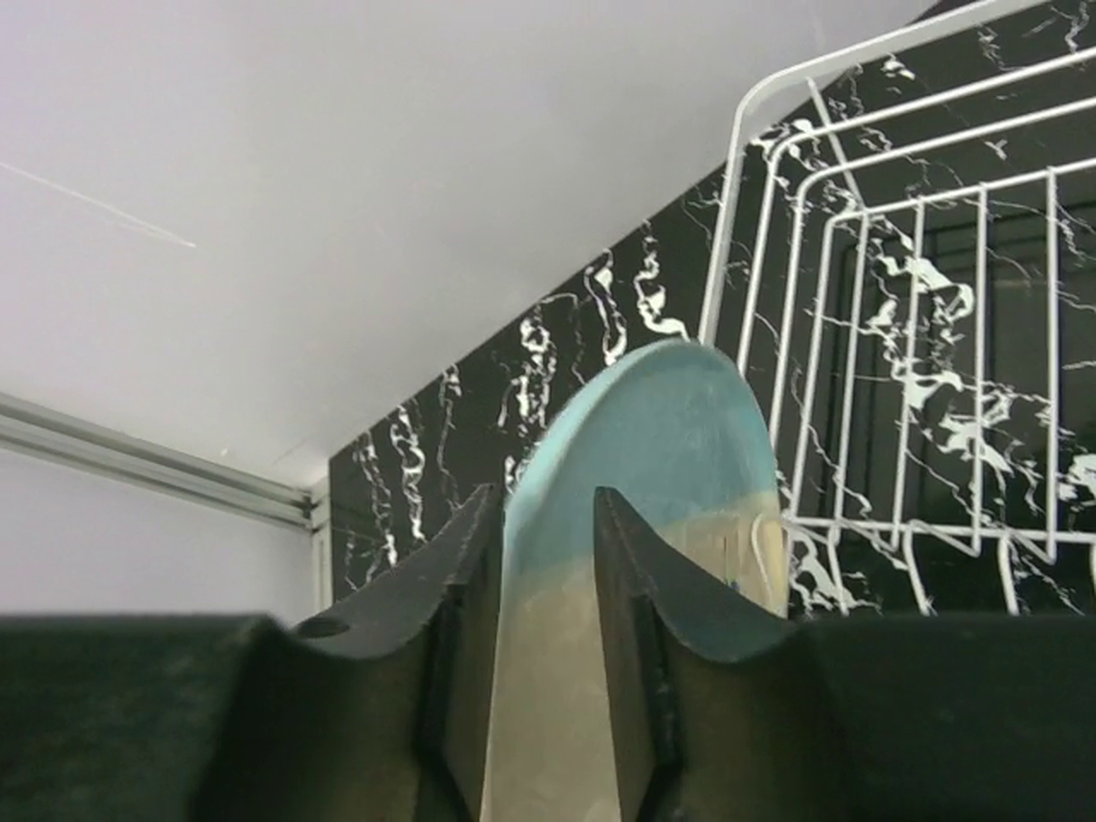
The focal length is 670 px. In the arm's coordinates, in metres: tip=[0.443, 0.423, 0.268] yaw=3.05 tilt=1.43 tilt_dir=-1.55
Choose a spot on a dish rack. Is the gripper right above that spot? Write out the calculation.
Dish rack: at (899, 286)
Going straight down, the gripper lands at: (883, 661)
Gap right in the image: about 0.057 m
Gap up in the image: about 0.198 m
Image right, in the arm's axes = (cos(yaw), sin(yaw)) = (cos(3.05), sin(3.05)) = (-0.996, 0.091)
Image up, in the arm's axes = (-sin(yaw), cos(yaw)) = (-0.091, -0.996)
Move = gap right * image right + gap up * image up = 0.057 * (-0.996, 0.091) + 0.198 * (-0.091, -0.996) = (-0.075, -0.192) m
Target = tip + move = (0.443, 0.423) + (-0.075, -0.192) = (0.368, 0.231) m
Distance to move = sqrt((-0.075)^2 + (-0.192)^2) = 0.206 m
Lined up (within 0.02 m)? 0.206 >= 0.02, so no
